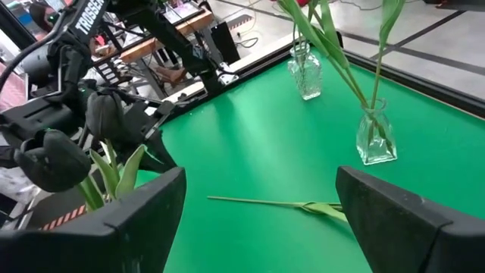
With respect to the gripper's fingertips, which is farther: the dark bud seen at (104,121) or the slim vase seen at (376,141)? the slim vase
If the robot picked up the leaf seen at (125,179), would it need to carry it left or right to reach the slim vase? right
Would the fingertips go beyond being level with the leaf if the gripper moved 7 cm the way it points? no
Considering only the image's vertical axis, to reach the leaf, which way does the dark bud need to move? down
